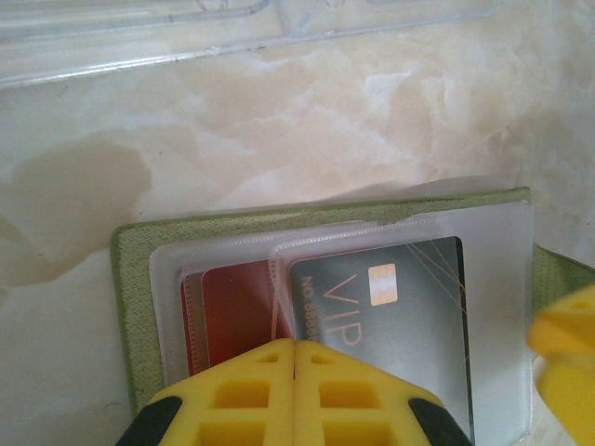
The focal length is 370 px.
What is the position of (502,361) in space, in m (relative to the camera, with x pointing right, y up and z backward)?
(0.082, -0.053, -0.141)

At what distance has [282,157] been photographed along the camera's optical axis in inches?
3.97

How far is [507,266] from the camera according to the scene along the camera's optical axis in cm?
13.9

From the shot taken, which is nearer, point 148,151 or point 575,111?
point 148,151

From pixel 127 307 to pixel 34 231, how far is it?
0.081 feet

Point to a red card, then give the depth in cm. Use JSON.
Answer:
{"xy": [232, 307], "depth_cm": 9.0}

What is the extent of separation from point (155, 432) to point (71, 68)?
7.2 centimetres

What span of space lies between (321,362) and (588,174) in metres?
0.196

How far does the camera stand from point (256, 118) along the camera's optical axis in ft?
0.317

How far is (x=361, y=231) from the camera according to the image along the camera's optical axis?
0.355 feet

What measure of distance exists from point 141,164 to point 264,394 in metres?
0.056

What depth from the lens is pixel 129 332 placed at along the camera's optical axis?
0.083 metres

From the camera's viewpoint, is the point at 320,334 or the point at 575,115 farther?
the point at 575,115

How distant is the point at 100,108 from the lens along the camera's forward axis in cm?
7.8

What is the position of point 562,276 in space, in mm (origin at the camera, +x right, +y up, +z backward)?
(118, -22, -157)

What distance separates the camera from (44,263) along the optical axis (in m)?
0.075

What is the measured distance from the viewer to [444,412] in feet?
0.195

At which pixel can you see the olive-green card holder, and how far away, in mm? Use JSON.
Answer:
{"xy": [128, 279], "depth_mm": 82}

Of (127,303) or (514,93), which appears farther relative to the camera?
(514,93)

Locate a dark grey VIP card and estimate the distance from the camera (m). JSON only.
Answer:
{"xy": [391, 307], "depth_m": 0.112}
